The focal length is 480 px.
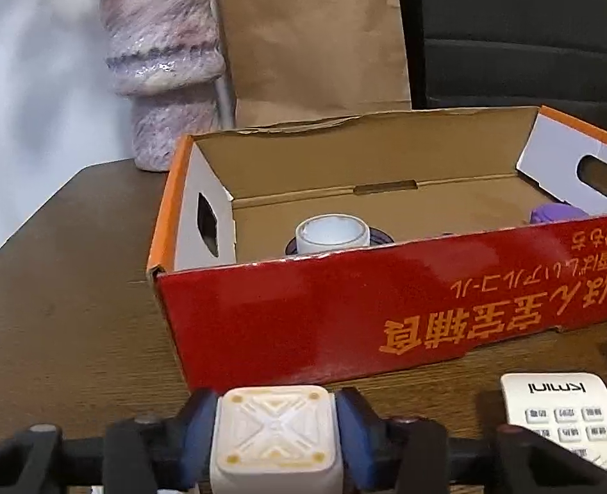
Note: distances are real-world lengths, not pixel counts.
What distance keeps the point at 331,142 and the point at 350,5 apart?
0.21 metres

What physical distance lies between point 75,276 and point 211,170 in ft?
0.46

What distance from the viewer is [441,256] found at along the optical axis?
188 millimetres

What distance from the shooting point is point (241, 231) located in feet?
1.21

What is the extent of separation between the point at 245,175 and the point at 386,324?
234 millimetres

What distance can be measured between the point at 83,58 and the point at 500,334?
60.6 centimetres

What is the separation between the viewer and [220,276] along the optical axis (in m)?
0.18

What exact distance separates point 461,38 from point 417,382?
408 mm

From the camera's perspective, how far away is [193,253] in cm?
22.7

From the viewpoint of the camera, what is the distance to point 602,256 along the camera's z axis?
20.7 cm

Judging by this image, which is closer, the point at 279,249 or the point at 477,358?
the point at 477,358

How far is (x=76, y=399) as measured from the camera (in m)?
0.21

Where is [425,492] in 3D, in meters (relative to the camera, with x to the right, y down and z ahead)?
(0.021, 0.040, 0.070)

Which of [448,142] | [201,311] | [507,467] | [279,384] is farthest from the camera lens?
[448,142]

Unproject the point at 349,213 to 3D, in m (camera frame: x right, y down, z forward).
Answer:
(0.037, -0.027, 0.384)

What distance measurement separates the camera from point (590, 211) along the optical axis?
0.34m

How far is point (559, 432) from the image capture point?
0.15m

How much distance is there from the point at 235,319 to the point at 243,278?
20 mm

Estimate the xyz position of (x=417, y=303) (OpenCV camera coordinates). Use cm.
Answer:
(4.8, 2.4, 19.8)

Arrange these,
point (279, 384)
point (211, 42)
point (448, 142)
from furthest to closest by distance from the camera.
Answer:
point (211, 42) > point (448, 142) > point (279, 384)

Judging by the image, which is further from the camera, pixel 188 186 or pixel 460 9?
pixel 460 9

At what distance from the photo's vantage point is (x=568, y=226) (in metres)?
0.19
